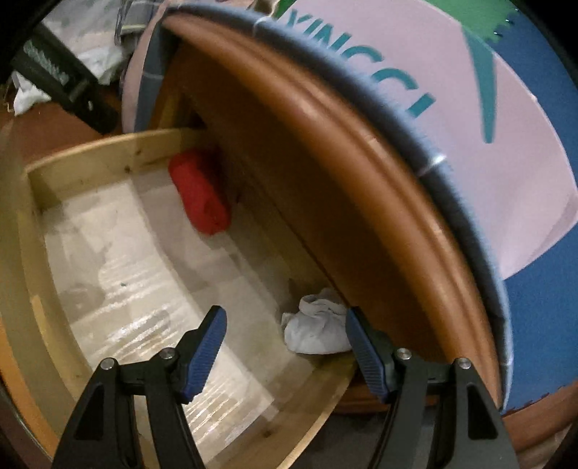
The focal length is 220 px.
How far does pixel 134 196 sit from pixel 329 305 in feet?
0.885

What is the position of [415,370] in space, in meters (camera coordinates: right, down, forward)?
(0.048, 0.044, 0.062)

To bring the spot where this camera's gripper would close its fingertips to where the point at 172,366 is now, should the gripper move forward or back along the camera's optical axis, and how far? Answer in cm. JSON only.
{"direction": "back", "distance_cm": 6.2}

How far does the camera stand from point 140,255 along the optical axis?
20.2 centimetres

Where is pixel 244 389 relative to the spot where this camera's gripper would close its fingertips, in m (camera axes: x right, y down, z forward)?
(-0.044, 0.109, 0.067)

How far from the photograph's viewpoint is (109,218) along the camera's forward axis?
19.3 cm

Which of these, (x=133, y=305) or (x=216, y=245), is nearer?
(x=133, y=305)

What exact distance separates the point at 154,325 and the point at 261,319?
122mm

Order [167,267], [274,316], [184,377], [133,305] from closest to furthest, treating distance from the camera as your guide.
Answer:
1. [184,377]
2. [133,305]
3. [167,267]
4. [274,316]

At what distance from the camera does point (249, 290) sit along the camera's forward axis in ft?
0.855

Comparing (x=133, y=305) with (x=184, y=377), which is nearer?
(x=184, y=377)

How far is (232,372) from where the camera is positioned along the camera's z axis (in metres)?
0.200

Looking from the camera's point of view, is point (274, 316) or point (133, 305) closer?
point (133, 305)

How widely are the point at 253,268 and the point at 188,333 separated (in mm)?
191

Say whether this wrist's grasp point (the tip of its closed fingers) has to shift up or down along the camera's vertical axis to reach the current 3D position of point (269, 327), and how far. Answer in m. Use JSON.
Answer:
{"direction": "down", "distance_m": 0.056}

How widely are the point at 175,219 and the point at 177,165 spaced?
3.04 inches

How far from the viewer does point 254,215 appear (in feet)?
1.041

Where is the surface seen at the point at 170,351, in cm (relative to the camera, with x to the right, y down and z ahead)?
(-4.5, 4.0, 7.3)

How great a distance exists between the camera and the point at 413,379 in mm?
58

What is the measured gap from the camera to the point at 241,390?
0.637 ft

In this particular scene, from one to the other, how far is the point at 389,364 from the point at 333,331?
0.178m

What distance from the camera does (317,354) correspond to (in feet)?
0.872

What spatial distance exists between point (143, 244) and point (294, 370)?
8.91 inches

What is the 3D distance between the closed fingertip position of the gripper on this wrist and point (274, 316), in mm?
140

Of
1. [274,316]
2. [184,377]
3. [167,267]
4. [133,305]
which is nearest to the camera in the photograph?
[184,377]

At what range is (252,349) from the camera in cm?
22.5

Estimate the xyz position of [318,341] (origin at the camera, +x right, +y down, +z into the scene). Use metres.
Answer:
(0.038, 0.107, 0.241)
